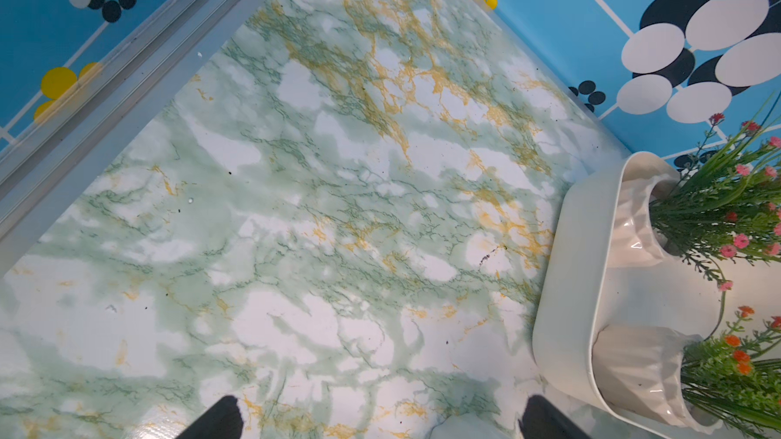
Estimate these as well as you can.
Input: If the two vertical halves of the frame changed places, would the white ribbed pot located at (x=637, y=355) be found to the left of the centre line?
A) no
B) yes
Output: B) yes
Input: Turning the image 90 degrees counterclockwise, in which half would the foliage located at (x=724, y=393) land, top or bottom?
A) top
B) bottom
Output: A) top
